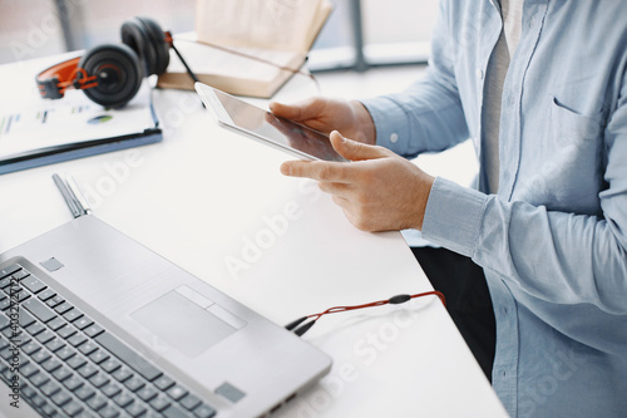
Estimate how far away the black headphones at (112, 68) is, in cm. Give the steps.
Edges: (43, 98), (161, 27)
True size ≈ 26.2 cm
Size in pixels = √((161 - 43)² + (98 - 27)²) = 138 px
Focal length ≈ 650 px
Distance = focal length × true size / size in pixels = 650 × 26.2 / 138 = 123.4 cm
